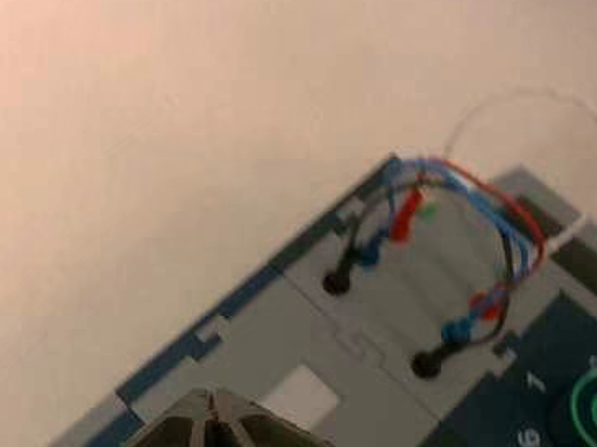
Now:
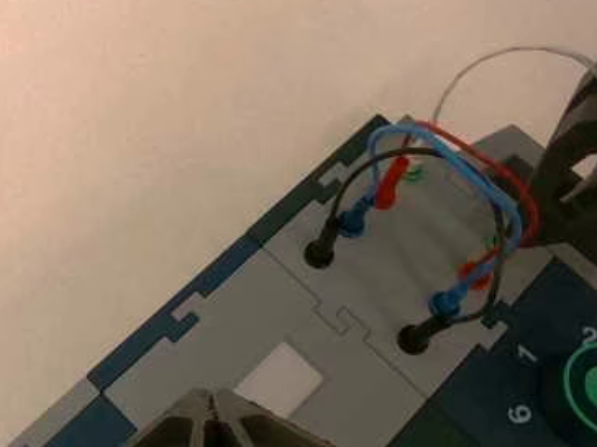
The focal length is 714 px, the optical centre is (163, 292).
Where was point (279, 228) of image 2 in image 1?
[299, 257]
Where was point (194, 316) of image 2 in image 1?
[217, 337]
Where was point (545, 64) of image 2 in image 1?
[553, 111]
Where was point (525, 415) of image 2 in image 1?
[534, 440]
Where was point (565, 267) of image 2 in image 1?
[571, 301]
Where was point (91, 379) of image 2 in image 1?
[119, 393]
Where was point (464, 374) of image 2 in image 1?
[476, 400]
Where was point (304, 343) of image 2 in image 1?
[321, 365]
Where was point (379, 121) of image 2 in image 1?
[393, 159]
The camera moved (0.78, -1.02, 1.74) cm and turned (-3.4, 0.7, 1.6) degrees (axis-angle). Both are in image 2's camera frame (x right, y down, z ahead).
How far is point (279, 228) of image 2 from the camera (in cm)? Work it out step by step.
Match in image 1: (299, 257)
Lens distortion: small
Corrected for the turn = (299, 257) rotated by (3.4, -0.7, -1.6) degrees = (289, 211)
Parallax in y = 211 − 228 = -17 px
Pixels from centre = 211 − 292 = -81 px
Depth = (focal length × move down − pixels from centre × move ahead) / parallax = (714 × (-1.02) − (-81) × 1.74) / (-17) = (-728.28 − (-140.94)) / (-17) = -587.34 / (-17) = 34.5 cm
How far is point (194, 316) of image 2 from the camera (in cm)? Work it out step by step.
Match in image 1: (217, 337)
Lens distortion: small
Corrected for the turn = (217, 337) rotated by (3.4, -0.7, -1.6) degrees = (209, 293)
Parallax in y = 293 − 316 = -23 px
Pixels from centre = 293 − 292 = 1 px
Depth = (focal length × move down − pixels from centre × move ahead) / parallax = (714 × (-1.02) − 1 × 1.74) / (-23) = (-728.28 − 1.74) / (-23) = -730.02 / (-23) = 31.7 cm
